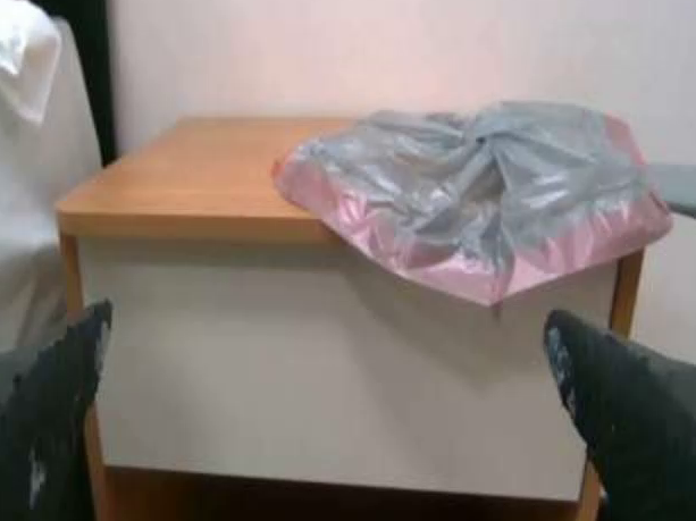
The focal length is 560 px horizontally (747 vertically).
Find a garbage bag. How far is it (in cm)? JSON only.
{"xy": [491, 203], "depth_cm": 32.9}
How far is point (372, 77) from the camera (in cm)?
63.7
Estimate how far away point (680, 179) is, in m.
0.375
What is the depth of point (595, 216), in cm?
29.6
